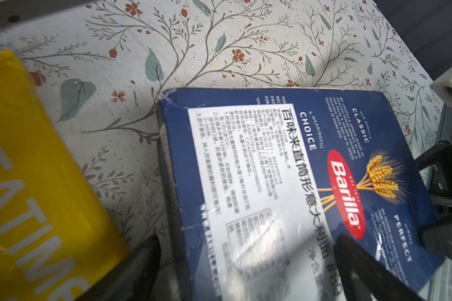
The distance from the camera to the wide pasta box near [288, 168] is 9.6 cm.
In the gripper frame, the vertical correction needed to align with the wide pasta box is 3.3 cm up.
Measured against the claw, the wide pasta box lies right.
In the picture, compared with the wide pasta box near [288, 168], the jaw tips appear lower.
